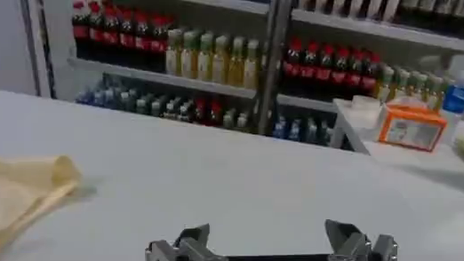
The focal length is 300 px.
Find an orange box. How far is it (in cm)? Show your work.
Position in the image: (413, 126)
Edge pixels: (379, 120), (441, 133)
Size in pixels = sqrt((441 - 379)^2 + (133 - 120)^2) = 63 px
Real size: about 15.4 cm
Distance from the camera = focal length * real size / size in pixels = 300 * 15.4 / 63 = 73.3 cm
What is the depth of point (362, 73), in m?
1.325
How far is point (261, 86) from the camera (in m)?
1.299
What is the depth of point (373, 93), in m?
1.363
